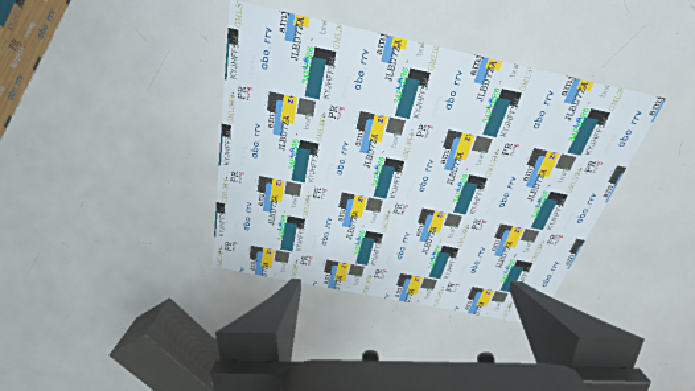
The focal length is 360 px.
How far is the block at [177, 363] away from point [542, 156]? (Unit: centimetres) No need to be exact.
Answer: 33
Is the block at [177, 363] in excess of 20cm from the lens?
Answer: Yes.
Point [358, 342] is how far from the camera? (Unit: centimetres) No need to be exact.
Answer: 35
What is the direct line distance between point [42, 61] and point [572, 301]? (Unit: centimetres) No need to be exact.
Answer: 45
